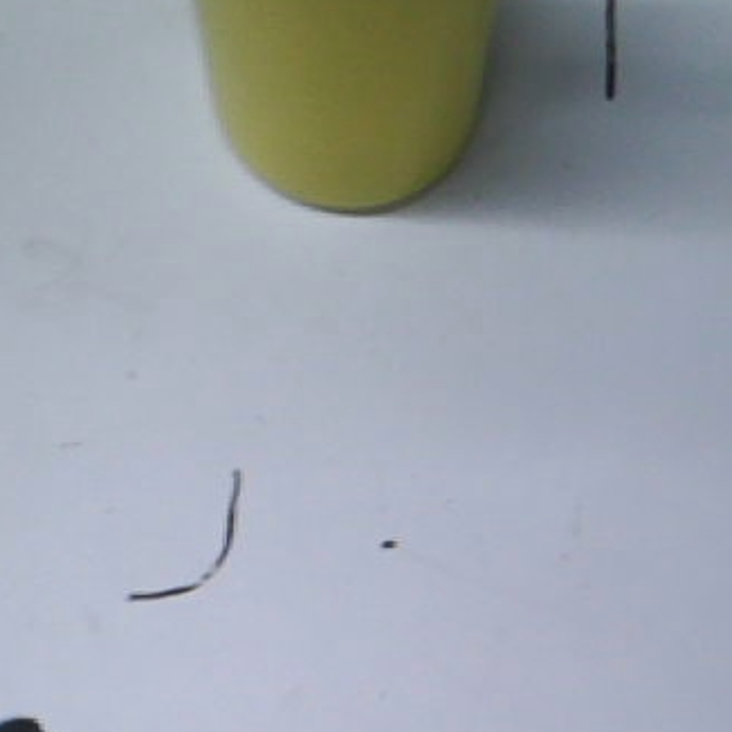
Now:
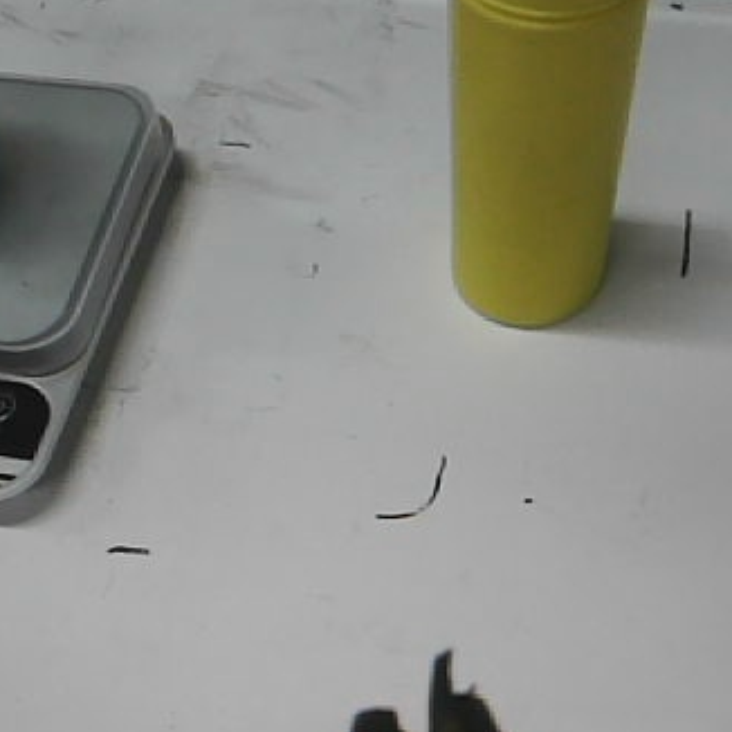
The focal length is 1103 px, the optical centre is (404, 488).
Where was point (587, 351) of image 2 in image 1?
[463, 248]
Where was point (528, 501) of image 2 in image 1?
[389, 545]
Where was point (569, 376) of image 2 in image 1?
[437, 298]
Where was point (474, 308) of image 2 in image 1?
[262, 179]
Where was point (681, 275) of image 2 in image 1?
[606, 94]
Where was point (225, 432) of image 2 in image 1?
out of view
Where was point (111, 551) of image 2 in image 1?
out of view
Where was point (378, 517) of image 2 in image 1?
[131, 598]
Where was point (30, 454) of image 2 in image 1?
out of view
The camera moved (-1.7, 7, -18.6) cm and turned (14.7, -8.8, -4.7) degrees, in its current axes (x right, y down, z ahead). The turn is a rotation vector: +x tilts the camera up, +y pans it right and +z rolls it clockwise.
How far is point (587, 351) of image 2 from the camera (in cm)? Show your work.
In image 1: (463, 248)
Lens distortion: small
Without the rotation = (463, 248) rotated by (-14.7, 8.8, 4.7) degrees = (641, 546)
Disparity in y = 546 - 351 = 195 px
Pixels from centre = 546 - 488 = 58 px
Depth = (focal length * move down - pixels from centre * move ahead) / disparity = (1103 * 7 - 58 * (-18.6)) / 195 = (7721 - (-1078.8)) / 195 = 8799.8 / 195 = 45.1 cm
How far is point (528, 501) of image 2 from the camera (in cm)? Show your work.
In image 1: (389, 545)
Lens distortion: small
Without the rotation = (389, 545) rotated by (-14.7, 8.8, 4.7) degrees = (547, 847)
Disparity in y = 847 - 501 = 346 px
Pixels from centre = 847 - 488 = 359 px
Depth = (focal length * move down - pixels from centre * move ahead) / disparity = (1103 * 7 - 359 * (-18.6)) / 346 = (7721 - (-6677.4)) / 346 = 14398.4 / 346 = 41.6 cm
